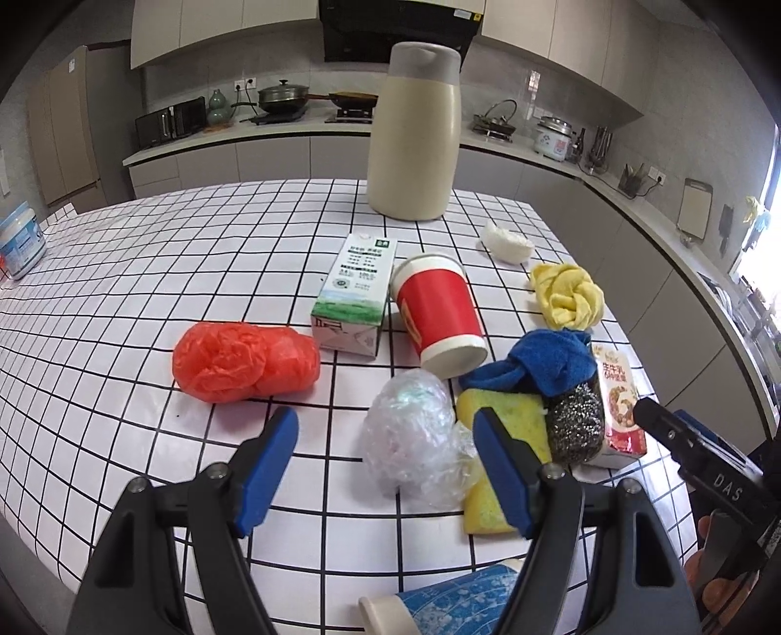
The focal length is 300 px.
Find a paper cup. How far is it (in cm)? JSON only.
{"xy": [429, 289], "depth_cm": 20.8}
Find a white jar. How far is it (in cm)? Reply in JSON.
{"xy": [416, 126], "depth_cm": 30.0}
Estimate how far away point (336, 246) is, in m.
0.34
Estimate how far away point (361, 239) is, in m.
0.29
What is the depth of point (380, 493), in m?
0.16
